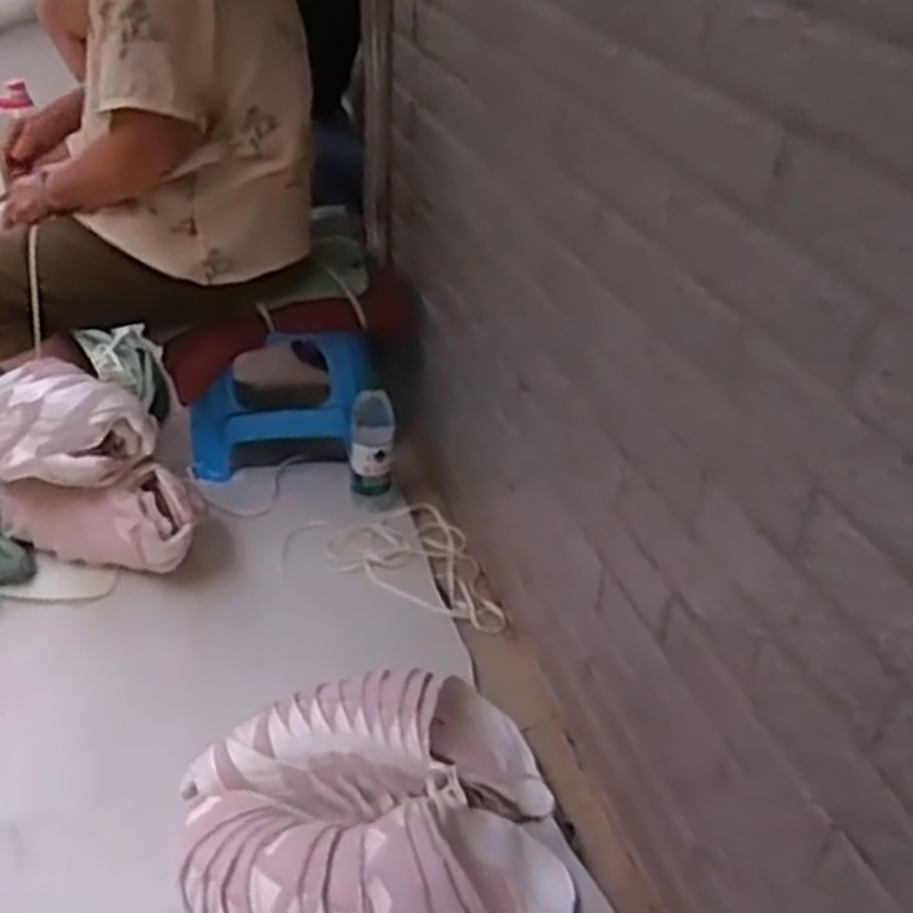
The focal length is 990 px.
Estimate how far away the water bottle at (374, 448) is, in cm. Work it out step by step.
Opposite edges: (373, 389), (371, 506)
True size ≈ 17.7 cm
Size in the image = √((373 − 371)² + (506 − 389)²) = 117 px
Distance = focal length × true size / size in the image = 990 × 17.7 / 117 = 149.8 cm
